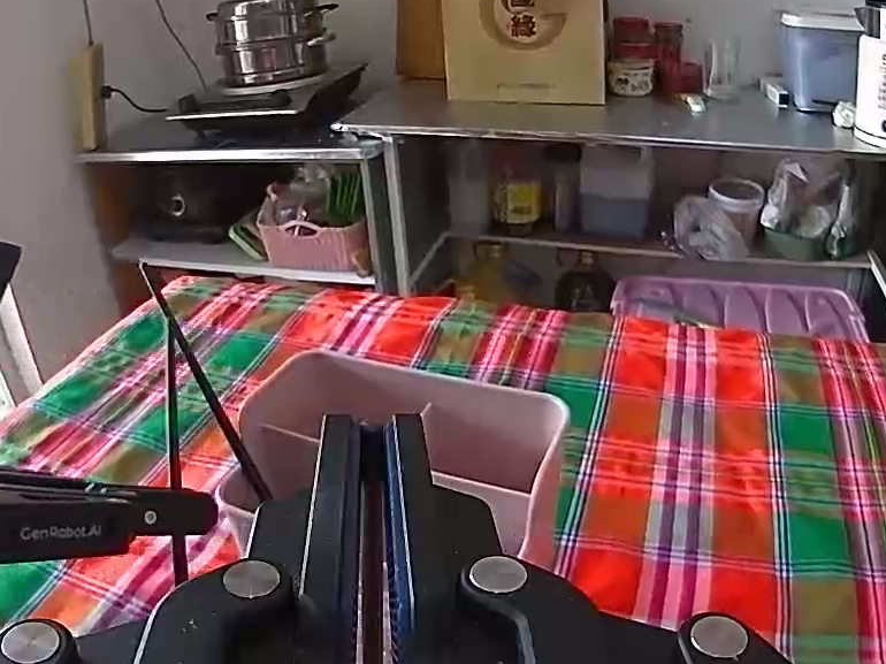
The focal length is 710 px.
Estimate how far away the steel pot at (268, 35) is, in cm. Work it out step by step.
Actual span ≈ 23.7 cm
Opposite edges: (217, 42), (324, 20)
Apparent span = √((324 − 217)² + (42 − 20)²) = 109 px
Distance = focal length × actual span / apparent span = 710 × 23.7 / 109 = 154.4 cm
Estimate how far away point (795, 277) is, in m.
1.35
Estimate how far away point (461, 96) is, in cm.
136.8
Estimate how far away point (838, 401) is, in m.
0.46
